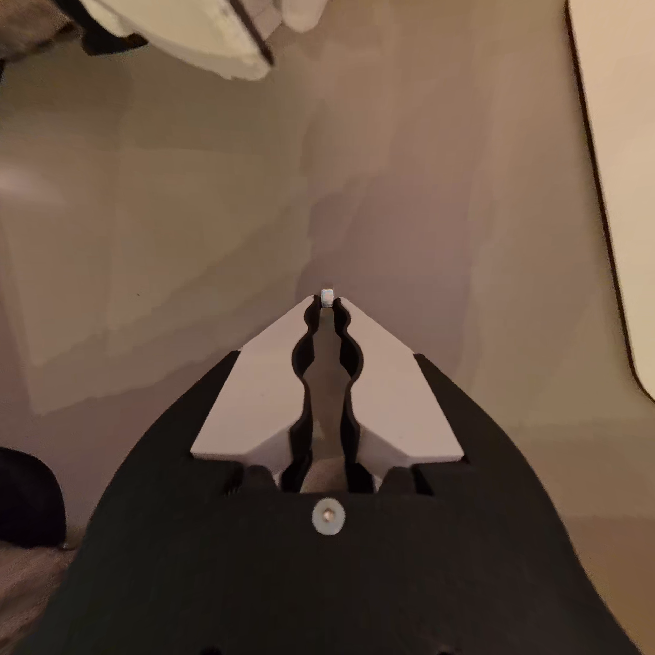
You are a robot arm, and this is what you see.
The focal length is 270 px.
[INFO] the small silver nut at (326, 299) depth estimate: 149mm
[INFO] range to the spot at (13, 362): 229mm
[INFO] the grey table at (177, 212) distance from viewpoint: 189mm
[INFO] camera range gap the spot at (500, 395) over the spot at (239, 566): 96mm
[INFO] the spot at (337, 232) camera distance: 161mm
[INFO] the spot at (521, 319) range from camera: 137mm
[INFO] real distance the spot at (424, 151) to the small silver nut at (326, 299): 96mm
